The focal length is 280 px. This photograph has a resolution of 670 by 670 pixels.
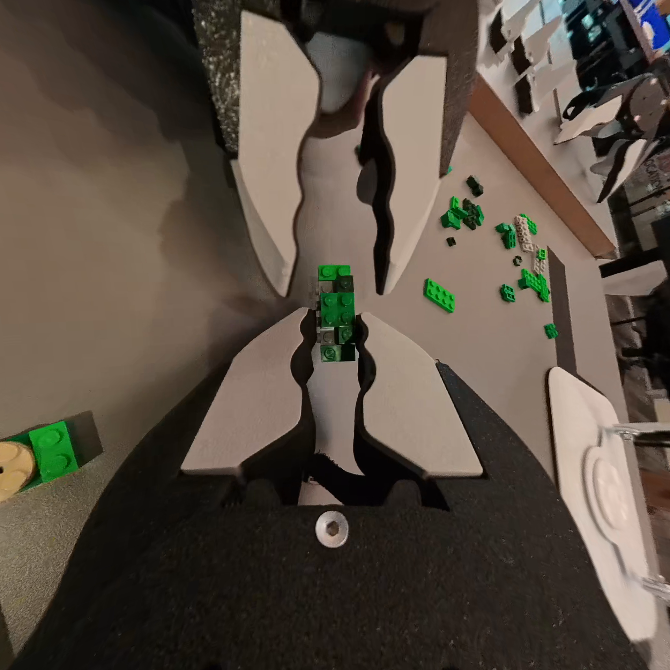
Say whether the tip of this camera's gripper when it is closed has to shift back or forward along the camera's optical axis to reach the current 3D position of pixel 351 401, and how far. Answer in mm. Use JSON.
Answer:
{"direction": "forward", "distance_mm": 19}

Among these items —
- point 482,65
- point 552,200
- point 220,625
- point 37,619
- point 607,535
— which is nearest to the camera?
point 220,625

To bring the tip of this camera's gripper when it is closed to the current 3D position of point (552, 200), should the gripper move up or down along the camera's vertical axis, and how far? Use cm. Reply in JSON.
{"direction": "up", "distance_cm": 19.6}

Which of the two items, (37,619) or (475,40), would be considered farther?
(475,40)

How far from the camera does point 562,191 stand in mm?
415

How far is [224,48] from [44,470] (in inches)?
5.56

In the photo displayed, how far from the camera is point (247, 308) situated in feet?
0.469

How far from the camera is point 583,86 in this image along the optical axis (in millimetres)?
2743

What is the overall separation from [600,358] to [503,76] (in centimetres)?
40.2

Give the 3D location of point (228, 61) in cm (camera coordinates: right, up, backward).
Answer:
(-3.4, 8.8, -9.1)

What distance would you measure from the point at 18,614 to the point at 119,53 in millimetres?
230

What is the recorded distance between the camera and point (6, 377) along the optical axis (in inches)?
3.68

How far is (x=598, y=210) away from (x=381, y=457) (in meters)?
0.644

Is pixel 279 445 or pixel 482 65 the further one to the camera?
pixel 482 65

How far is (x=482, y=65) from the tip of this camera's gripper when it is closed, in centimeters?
41.5

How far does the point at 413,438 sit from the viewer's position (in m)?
0.070

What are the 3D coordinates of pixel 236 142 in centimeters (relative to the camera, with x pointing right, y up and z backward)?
(-3.4, 6.8, -9.9)

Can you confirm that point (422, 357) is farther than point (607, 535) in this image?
No

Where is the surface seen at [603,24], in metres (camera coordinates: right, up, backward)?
(2.328, 2.688, -2.437)

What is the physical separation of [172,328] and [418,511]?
117mm

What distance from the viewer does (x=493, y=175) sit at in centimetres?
35.3

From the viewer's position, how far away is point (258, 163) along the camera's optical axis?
102mm

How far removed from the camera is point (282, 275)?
122 millimetres

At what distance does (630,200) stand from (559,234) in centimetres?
535.3

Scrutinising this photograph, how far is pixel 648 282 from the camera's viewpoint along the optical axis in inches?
71.94

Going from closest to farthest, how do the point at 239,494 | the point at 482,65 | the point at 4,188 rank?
the point at 239,494 → the point at 4,188 → the point at 482,65

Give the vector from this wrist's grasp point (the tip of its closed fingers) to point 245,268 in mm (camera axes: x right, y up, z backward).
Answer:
(-47, 26, -5)
